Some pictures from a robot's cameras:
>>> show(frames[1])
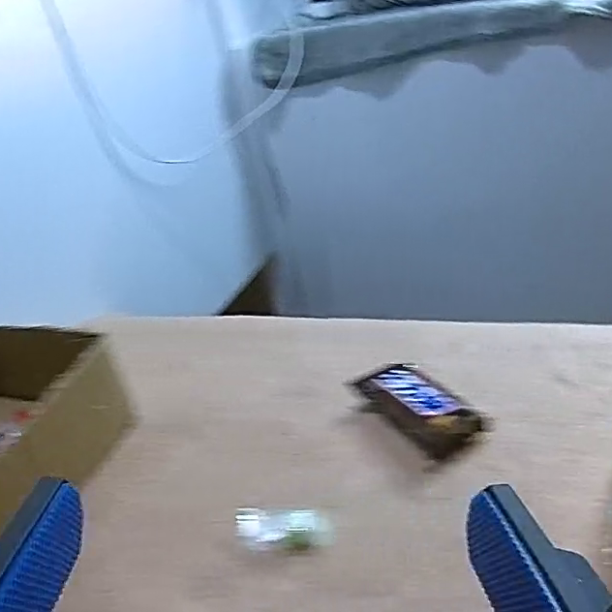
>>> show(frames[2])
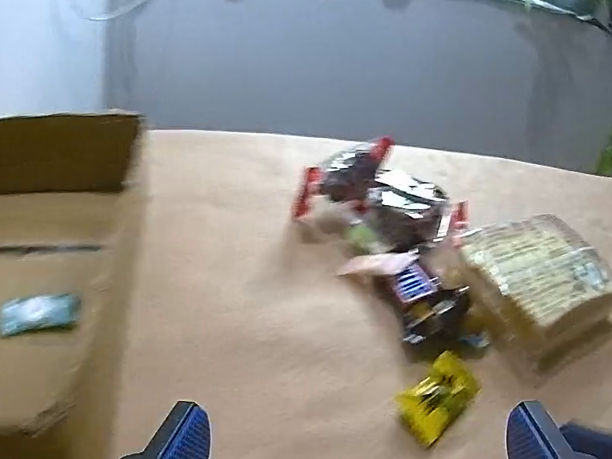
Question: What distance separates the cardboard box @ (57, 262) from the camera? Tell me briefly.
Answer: Roughly 0.257 m from the viewpoint.

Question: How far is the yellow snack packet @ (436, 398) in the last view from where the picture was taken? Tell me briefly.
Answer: 0.229 m or so.

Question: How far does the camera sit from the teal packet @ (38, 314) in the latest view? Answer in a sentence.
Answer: The camera is 0.218 m from the teal packet @ (38, 314) in the latest view.

